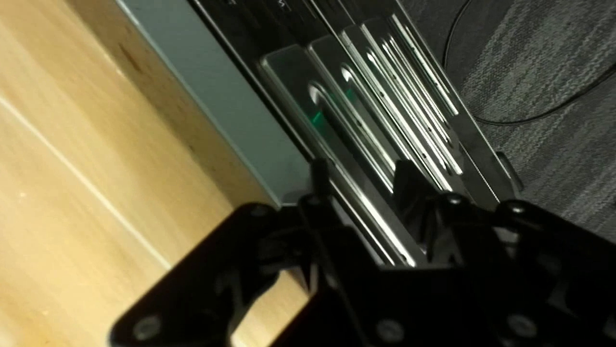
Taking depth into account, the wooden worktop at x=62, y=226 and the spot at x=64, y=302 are 0.069 m apart.
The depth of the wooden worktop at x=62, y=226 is 0.178 m.
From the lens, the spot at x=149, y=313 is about 0.082 m away.
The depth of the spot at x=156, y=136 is 0.132 m.
